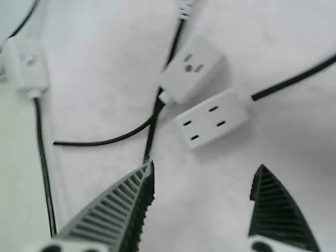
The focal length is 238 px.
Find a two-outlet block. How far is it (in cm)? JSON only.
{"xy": [210, 119], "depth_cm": 16.8}
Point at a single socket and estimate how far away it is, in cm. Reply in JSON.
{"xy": [191, 68], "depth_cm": 17.0}
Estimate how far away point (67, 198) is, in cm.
23.1
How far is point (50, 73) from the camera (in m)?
0.22
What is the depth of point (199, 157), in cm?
18.8
